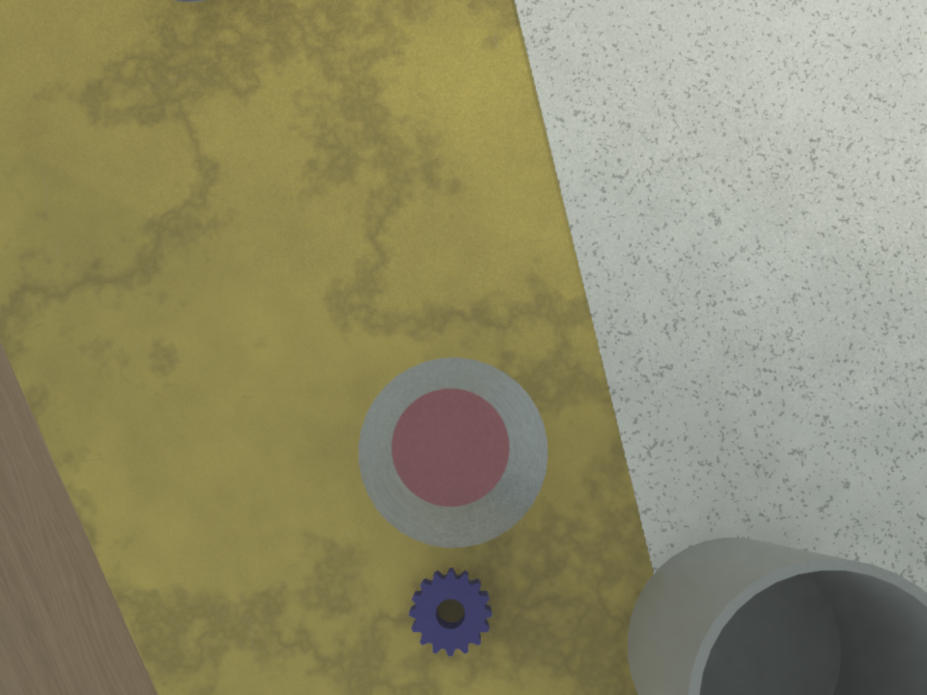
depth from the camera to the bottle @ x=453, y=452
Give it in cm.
26.8 cm

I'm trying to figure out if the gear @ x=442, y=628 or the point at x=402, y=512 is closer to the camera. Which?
The point at x=402, y=512

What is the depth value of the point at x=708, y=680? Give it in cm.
39.0 cm

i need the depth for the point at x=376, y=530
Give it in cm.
40.2 cm

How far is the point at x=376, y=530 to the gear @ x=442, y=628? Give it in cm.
4.6 cm

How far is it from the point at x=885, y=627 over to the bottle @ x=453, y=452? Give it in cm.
16.9 cm

